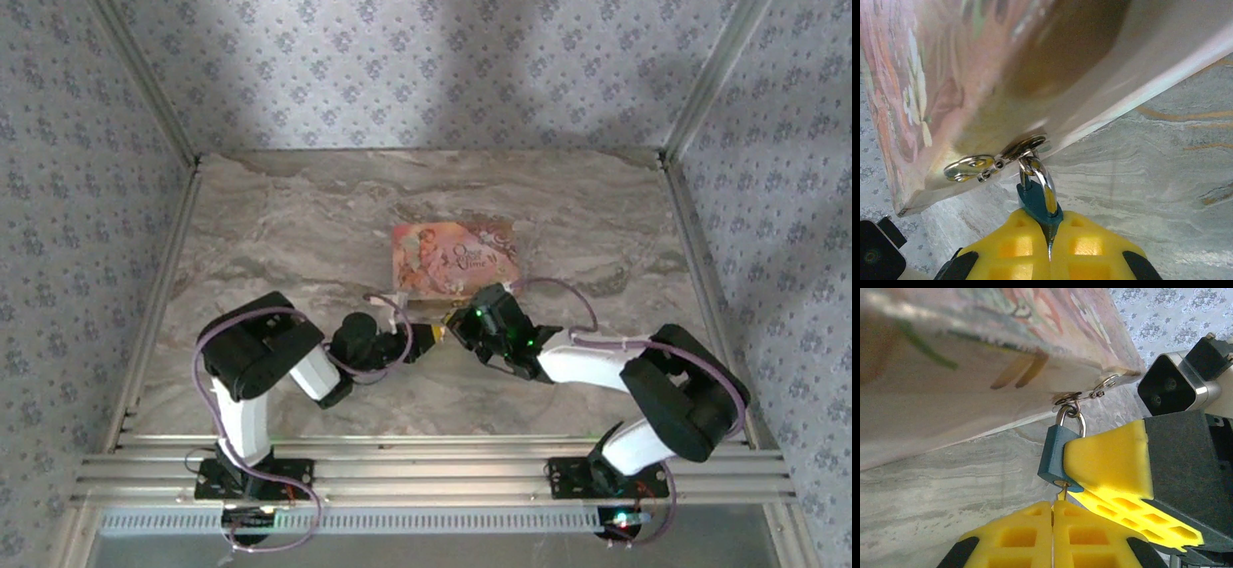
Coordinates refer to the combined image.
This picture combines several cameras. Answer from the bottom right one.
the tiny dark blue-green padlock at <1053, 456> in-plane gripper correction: 0mm to the right, 15mm up
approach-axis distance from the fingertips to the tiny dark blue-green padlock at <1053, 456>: 20mm
